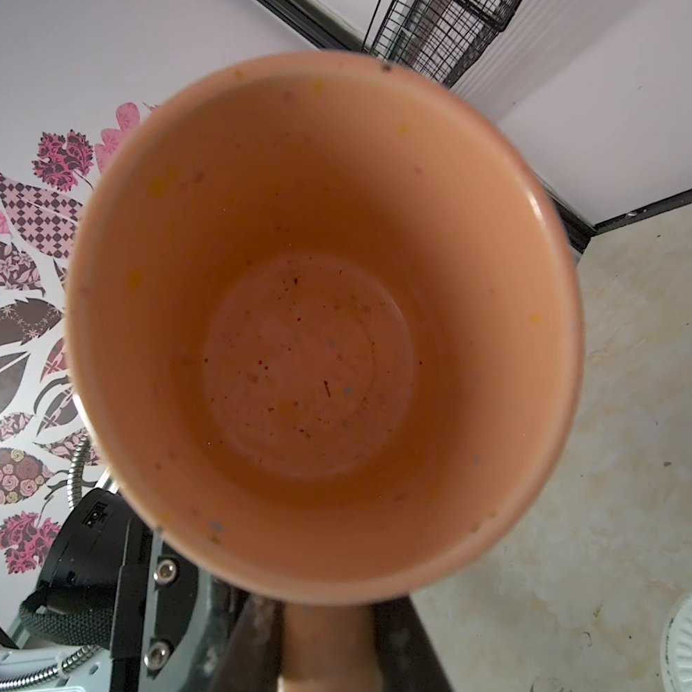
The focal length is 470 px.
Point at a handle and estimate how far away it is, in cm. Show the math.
Location: (331, 686)
Endpoints: (278, 685), (381, 685)
Size in pixels = 381 − 278 = 103 px
True size ≈ 1.4 cm
Depth = focal length × true size ÷ size in pixels = 470 × 1.4 ÷ 103 = 6.4 cm
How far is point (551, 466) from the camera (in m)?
0.066
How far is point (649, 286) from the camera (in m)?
0.561
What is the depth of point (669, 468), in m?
0.411
